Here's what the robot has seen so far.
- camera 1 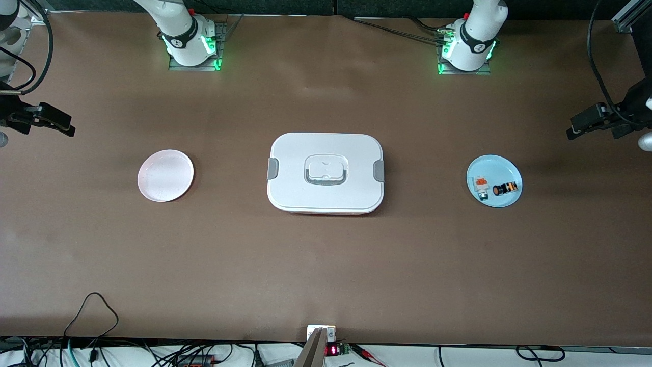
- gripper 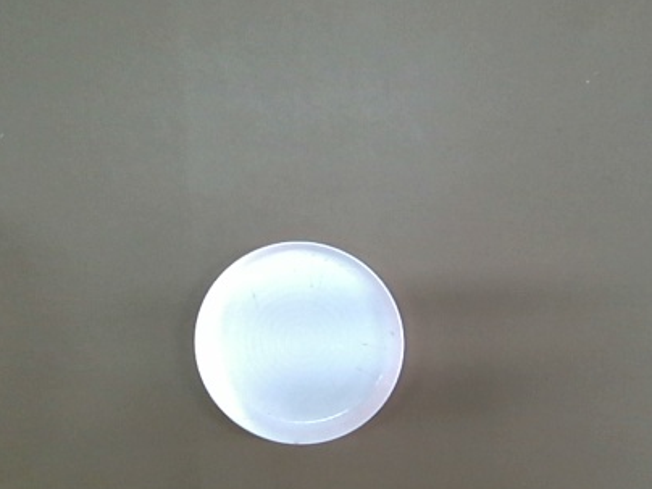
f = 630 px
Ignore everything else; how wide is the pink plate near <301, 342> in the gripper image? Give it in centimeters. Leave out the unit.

18.6

